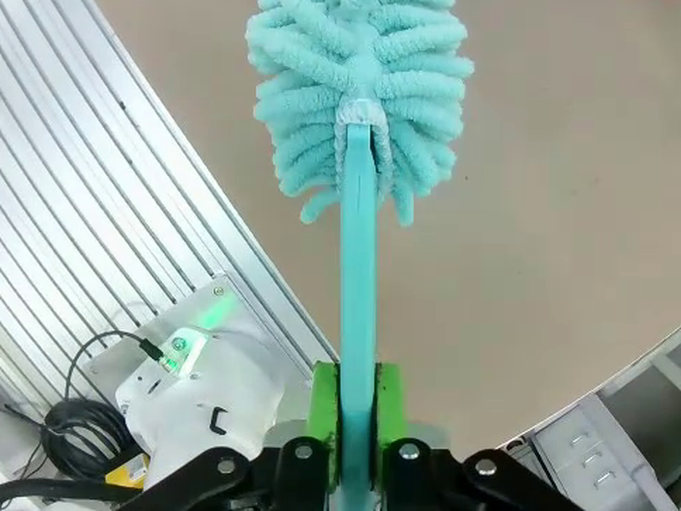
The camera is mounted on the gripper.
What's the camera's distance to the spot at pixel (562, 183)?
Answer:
approximately 15.8 inches
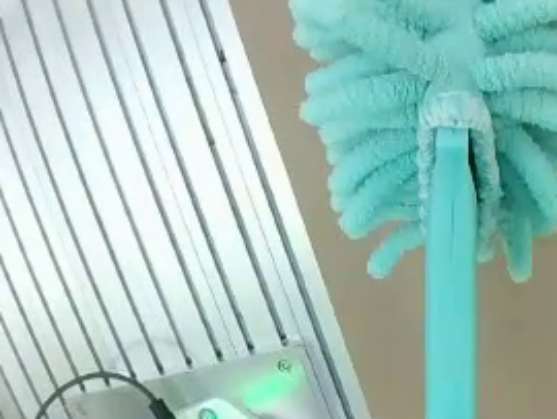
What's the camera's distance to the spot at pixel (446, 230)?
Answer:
approximately 5.2 inches
